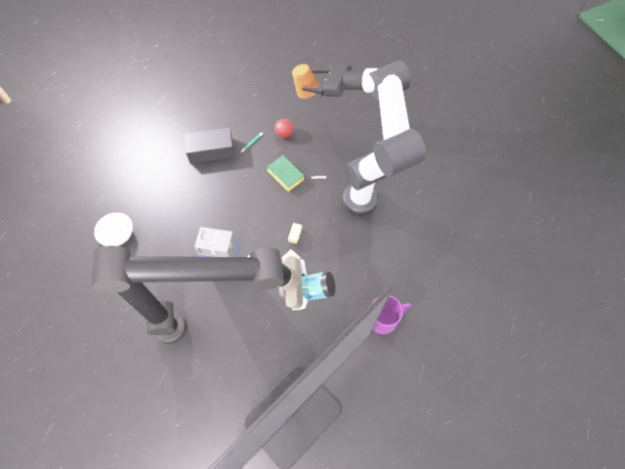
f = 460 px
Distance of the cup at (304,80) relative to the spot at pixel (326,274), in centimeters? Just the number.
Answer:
66
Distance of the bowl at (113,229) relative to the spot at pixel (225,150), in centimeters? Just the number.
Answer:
44
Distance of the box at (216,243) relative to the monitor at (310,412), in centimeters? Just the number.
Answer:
52
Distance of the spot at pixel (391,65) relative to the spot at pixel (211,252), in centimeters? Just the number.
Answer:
74
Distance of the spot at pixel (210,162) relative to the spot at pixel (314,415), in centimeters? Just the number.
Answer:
89
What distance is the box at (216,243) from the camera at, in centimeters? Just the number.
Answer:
125
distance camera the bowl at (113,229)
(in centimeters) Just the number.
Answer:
146
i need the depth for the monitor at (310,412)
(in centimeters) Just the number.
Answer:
122
